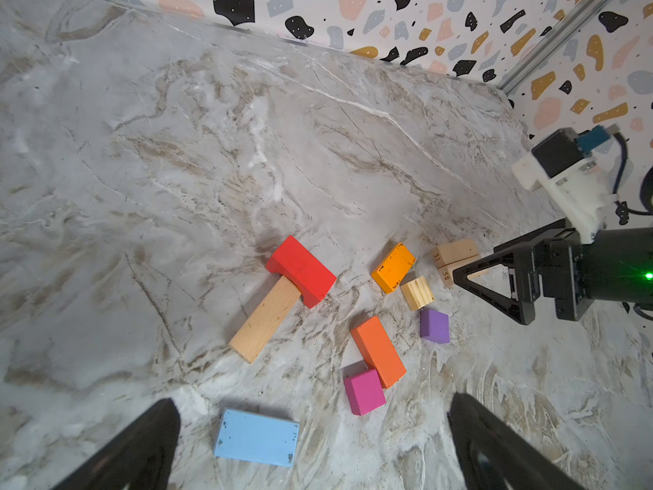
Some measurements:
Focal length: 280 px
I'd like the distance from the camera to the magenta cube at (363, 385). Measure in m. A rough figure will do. 0.26 metres
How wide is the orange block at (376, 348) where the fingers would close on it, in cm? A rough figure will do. 3 centimetres
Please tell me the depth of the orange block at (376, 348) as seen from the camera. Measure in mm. 276 millimetres
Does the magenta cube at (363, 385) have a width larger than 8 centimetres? no
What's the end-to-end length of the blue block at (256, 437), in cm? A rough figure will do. 6 centimetres
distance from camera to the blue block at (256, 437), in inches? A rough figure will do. 8 inches
